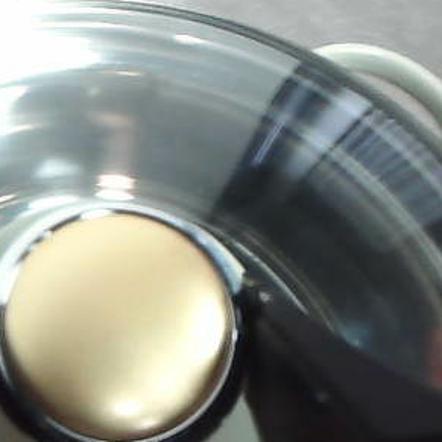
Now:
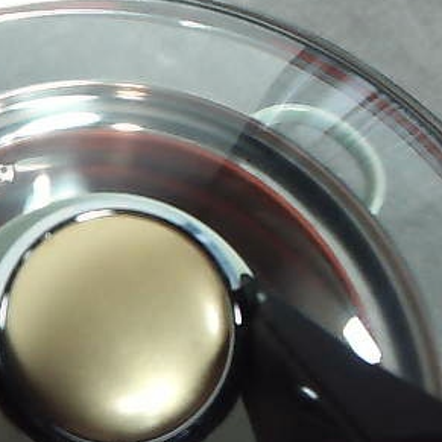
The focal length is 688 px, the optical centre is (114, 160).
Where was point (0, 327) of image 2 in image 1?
moved
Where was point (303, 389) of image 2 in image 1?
on the gripper
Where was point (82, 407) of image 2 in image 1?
moved
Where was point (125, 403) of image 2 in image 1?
moved
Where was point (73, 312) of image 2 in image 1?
moved
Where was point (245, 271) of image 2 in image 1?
moved
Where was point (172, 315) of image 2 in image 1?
moved
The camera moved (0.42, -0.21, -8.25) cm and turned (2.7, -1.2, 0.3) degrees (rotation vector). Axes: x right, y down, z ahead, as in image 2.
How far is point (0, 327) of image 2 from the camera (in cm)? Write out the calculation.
Match in image 1: it moved, so can't triangulate
Estimated depth ≈ 10.9 cm
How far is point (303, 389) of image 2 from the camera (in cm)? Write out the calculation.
Match in image 1: it moves with the camera, so can't triangulate
Estimated depth ≈ 9.2 cm
